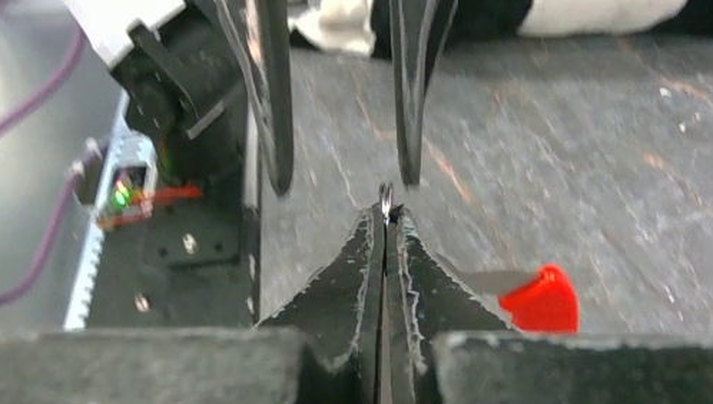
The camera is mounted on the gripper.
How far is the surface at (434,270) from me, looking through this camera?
The depth is 10.2 cm.
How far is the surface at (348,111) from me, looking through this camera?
The depth is 56.6 cm.
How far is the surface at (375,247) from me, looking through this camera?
The depth is 11.6 cm.
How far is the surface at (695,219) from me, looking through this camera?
The depth is 47.4 cm.
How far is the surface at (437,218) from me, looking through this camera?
The depth is 48.5 cm.
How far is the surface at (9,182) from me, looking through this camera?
The depth is 52.3 cm.
